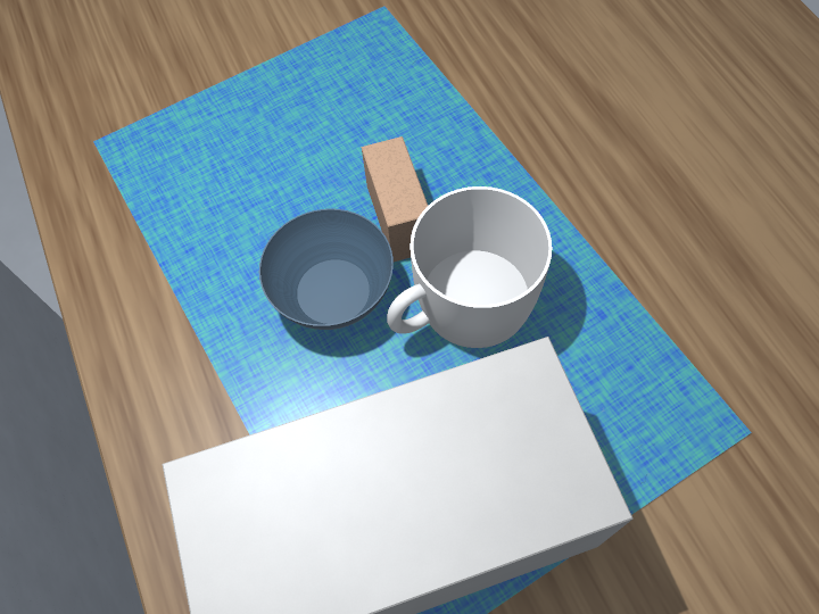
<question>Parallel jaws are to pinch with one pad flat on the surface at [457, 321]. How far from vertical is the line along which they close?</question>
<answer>about 88°</answer>
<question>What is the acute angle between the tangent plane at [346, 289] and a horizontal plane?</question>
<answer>about 0°</answer>
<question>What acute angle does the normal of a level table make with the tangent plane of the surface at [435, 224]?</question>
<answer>about 2°</answer>
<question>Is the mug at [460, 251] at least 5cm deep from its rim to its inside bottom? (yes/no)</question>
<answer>yes</answer>
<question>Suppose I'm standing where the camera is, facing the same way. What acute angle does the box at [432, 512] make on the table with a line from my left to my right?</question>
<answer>about 19°</answer>
